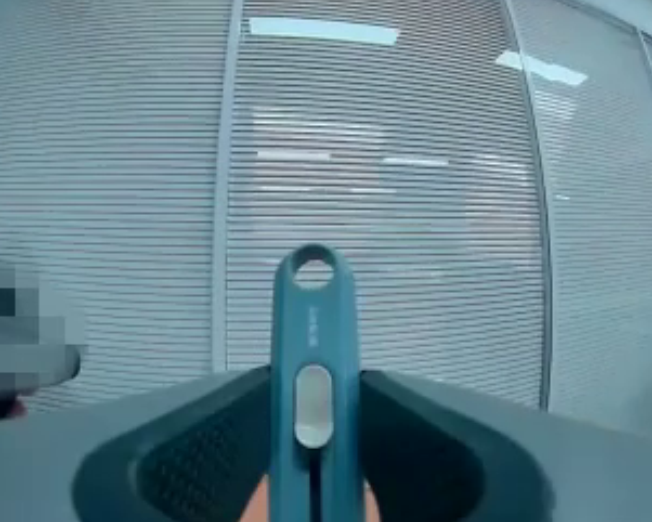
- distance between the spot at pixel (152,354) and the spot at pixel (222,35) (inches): 40.1
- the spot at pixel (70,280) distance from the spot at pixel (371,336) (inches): 35.7
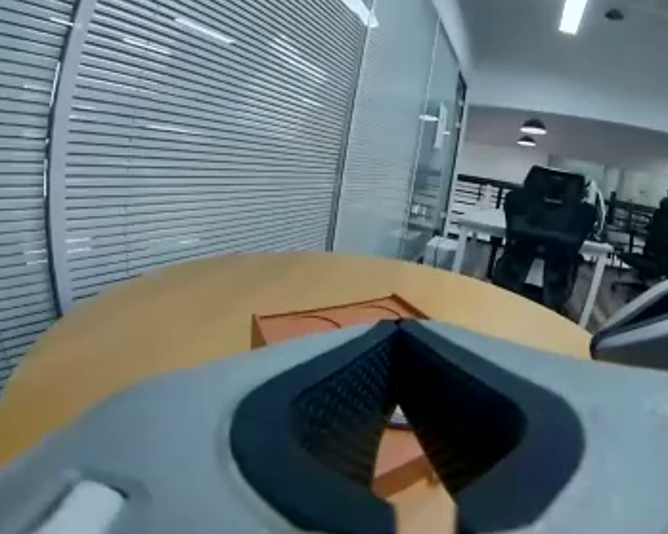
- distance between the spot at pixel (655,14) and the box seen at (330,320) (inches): 196.6
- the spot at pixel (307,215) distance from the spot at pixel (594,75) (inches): 185.2
